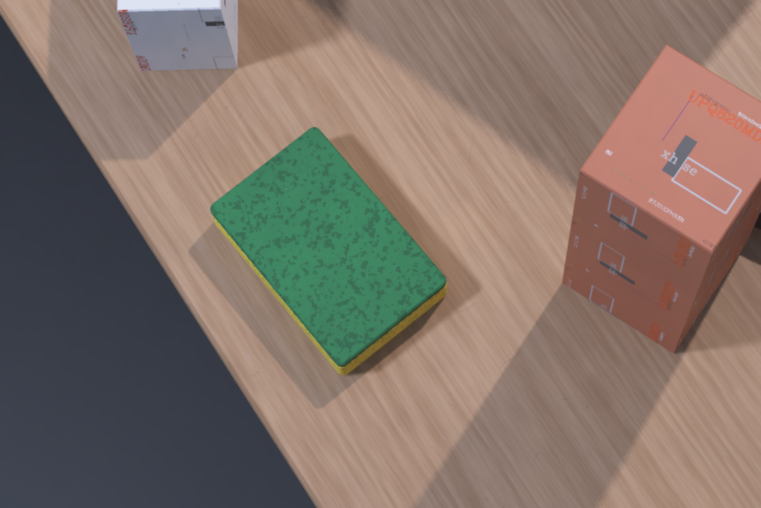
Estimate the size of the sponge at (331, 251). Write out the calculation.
True size ≈ 11.6 cm
Endpoints: (261, 166), (398, 332)
Size in pixels = √((398 − 261)² + (332 − 166)²) = 215 px
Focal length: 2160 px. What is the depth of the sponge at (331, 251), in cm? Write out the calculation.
Depth = focal length × true size ÷ size in pixels = 2160 × 11.6 ÷ 215 = 116.5 cm
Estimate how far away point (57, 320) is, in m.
2.056
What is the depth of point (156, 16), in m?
1.126
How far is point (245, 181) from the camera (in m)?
1.154
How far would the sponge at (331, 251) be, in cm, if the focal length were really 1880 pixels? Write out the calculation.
Depth = focal length × true size ÷ size in pixels = 1880 × 11.6 ÷ 215 = 101.4 cm
